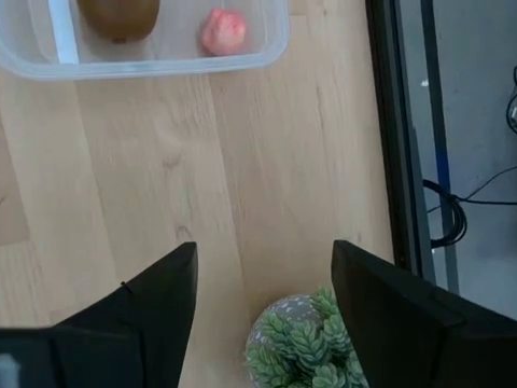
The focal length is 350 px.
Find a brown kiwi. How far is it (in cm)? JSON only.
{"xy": [122, 19], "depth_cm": 19.9}
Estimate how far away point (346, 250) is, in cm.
9.6
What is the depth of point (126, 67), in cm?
18.8
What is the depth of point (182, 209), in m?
0.258
